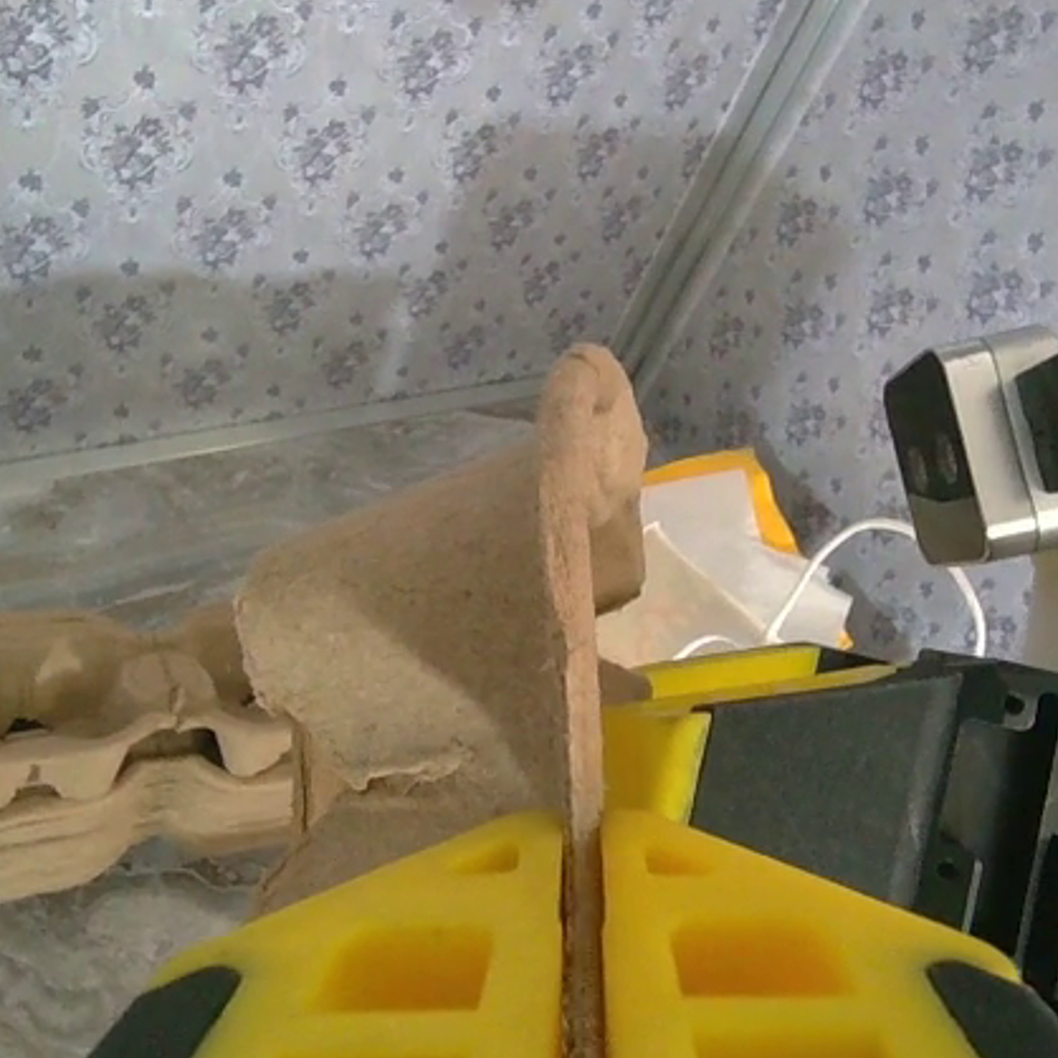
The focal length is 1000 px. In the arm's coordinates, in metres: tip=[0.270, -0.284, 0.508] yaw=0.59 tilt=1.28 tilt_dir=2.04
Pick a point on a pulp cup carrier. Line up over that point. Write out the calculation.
Pulp cup carrier: at (439, 644)
Spot straight below the gripper: (578, 866)
Error right in the image ≈ -0.015 m
Error up in the image ≈ 0.024 m
Image right, in the arm's axes = (cos(yaw), sin(yaw)) = (cos(0.59), sin(0.59)) = (0.831, 0.556)
Image up, in the arm's axes = (-sin(yaw), cos(yaw)) = (-0.556, 0.831)
Move = error right * image right + error up * image up = -0.015 * (0.831, 0.556) + 0.024 * (-0.556, 0.831) = (-0.026, 0.012) m
Goal = tip + move = (0.270, -0.284) + (-0.026, 0.012) = (0.244, -0.272) m
Length of the move = sqrt((-0.026)^2 + 0.012^2) = 0.029 m
Lined up before the move (within 0.02 m)? 0.029 >= 0.02, so no
